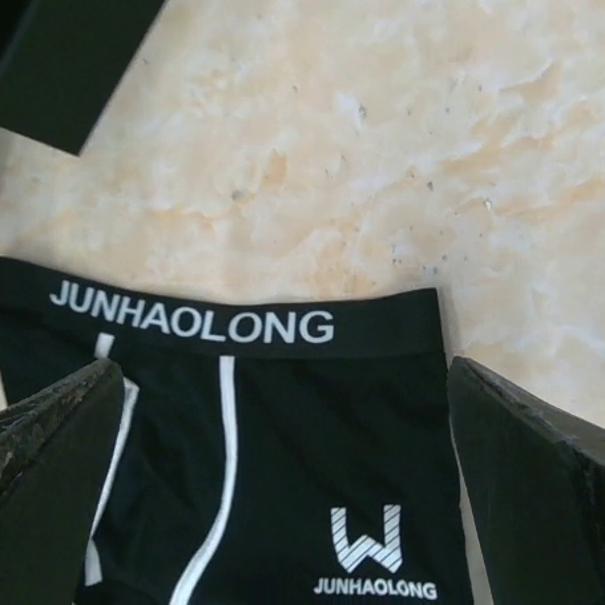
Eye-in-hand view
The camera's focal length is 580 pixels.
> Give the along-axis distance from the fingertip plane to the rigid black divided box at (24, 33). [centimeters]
22.5 centimeters.
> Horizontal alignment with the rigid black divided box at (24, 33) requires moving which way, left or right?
Left.
